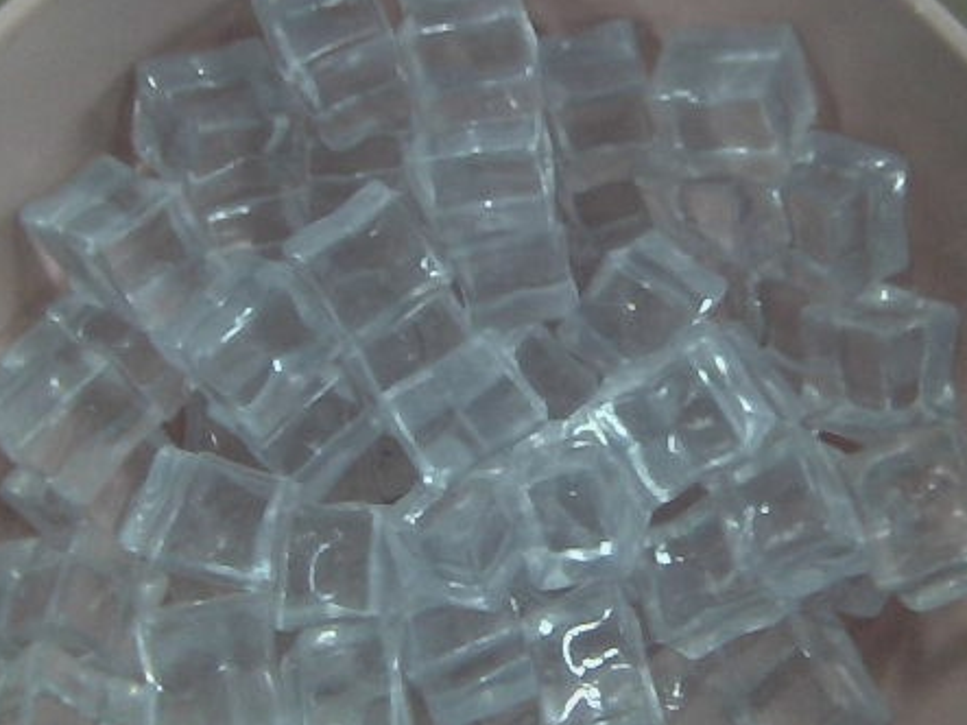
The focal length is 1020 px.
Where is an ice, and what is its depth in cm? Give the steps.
Pixel: (352, 712)
Endpoints: (291, 702), (404, 695)
Span in the image = sqrt((404 - 291)^2 + (702 - 695)^2) = 113 px
Physical span: about 2.0 cm
Depth = focal length * physical span / span in the image = 1020 * 2.0 / 113 = 18.1 cm
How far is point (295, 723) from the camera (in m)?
0.179
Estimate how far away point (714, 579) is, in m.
0.180
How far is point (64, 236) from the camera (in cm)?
17.3
